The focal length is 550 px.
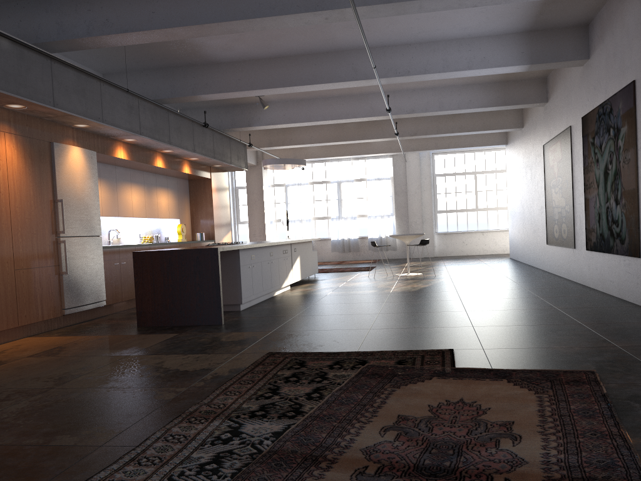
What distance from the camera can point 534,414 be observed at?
3.02m

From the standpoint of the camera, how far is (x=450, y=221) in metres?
20.2

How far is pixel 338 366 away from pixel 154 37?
4.60 m

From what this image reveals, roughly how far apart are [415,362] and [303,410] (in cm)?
134

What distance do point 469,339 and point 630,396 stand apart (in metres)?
1.96

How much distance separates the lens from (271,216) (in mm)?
20839

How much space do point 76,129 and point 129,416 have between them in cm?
568

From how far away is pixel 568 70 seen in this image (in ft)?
31.2

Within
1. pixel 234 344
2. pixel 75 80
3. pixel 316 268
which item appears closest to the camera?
pixel 234 344

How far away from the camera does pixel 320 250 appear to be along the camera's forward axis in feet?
67.8

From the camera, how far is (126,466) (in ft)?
8.52

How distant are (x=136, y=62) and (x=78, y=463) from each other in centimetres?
769

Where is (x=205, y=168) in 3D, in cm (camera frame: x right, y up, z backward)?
(-308, 186, -1231)

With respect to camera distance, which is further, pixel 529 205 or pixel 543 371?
pixel 529 205

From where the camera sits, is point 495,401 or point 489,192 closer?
point 495,401

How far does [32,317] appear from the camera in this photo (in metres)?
6.76

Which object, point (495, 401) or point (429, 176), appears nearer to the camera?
point (495, 401)

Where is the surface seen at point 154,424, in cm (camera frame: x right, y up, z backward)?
(-111, -101, -326)

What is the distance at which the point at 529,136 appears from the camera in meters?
13.3

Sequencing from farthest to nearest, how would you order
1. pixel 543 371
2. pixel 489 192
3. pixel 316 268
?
pixel 489 192
pixel 316 268
pixel 543 371

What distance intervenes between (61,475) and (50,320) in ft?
17.0

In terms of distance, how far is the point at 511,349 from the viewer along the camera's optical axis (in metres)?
4.72

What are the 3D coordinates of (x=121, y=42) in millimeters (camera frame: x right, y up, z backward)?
(-2669, 2507, -6630)
